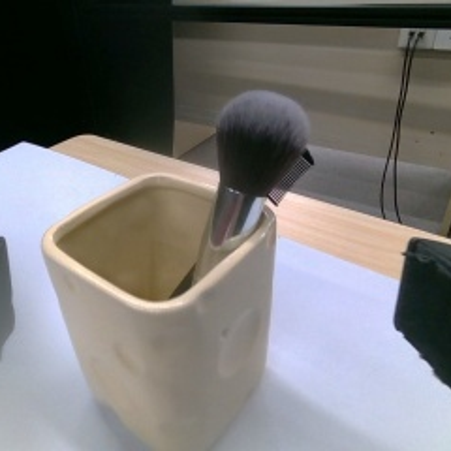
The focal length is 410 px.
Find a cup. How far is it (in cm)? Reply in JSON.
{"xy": [171, 352], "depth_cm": 14.8}
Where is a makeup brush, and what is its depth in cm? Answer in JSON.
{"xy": [265, 158], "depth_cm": 15.0}
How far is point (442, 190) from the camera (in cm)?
133.5
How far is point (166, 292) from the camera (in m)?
0.247
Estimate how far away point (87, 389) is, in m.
0.235
